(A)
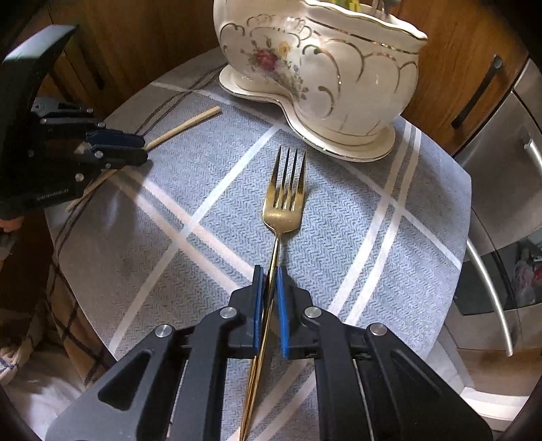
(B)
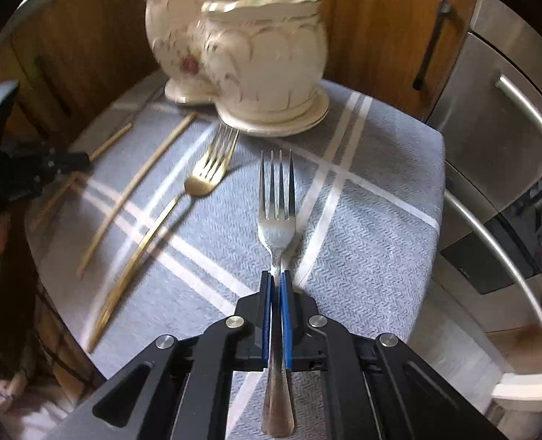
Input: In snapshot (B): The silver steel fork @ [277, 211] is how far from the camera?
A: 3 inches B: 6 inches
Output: B: 6 inches
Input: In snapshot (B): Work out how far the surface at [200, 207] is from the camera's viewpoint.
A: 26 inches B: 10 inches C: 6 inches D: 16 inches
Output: C: 6 inches
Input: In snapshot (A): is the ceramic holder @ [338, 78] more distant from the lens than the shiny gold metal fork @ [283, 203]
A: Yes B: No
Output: B: No
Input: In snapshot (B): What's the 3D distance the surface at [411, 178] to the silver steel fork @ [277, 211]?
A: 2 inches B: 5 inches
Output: B: 5 inches
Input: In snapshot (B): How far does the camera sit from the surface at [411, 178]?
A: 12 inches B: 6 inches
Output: B: 6 inches
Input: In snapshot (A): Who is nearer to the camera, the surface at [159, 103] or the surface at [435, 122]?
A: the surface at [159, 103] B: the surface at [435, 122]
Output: A: the surface at [159, 103]
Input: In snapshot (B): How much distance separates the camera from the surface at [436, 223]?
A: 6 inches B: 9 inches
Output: A: 6 inches
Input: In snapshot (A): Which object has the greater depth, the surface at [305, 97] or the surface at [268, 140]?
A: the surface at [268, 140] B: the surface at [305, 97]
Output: A: the surface at [268, 140]
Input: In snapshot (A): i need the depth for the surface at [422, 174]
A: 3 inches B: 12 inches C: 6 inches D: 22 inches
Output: C: 6 inches
